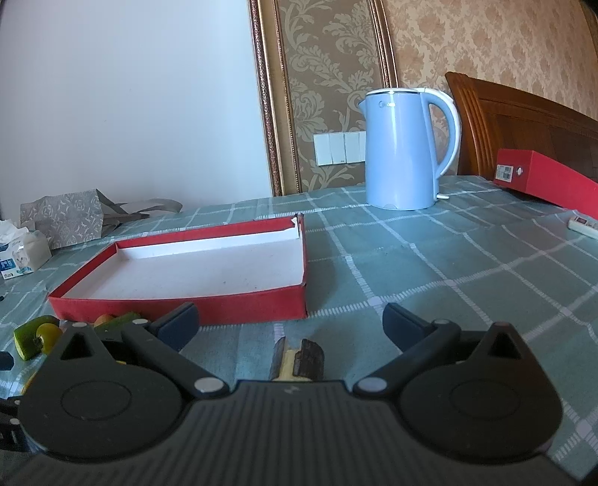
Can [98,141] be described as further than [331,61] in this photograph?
Yes

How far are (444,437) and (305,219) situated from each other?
47.8 cm

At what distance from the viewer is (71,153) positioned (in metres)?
0.737

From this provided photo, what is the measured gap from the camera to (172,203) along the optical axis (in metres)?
0.678

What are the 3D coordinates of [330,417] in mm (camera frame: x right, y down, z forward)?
(8, 36, 47)

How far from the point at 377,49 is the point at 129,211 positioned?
2.851 feet

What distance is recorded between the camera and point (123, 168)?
31.01 inches

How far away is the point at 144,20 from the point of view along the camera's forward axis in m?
0.624

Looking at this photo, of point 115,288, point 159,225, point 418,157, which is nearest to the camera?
point 115,288

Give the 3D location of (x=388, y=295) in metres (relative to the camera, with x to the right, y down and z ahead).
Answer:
(0.096, 0.057, 0.257)

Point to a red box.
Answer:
[545, 181]

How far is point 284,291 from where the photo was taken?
227mm

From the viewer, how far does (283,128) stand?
71.8cm

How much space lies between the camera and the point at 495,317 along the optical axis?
192 mm

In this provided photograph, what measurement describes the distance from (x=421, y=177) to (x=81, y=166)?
3.386 ft

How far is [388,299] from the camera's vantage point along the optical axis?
25.1 cm

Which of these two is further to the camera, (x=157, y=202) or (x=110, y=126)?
(x=110, y=126)

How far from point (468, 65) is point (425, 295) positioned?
101.9 centimetres
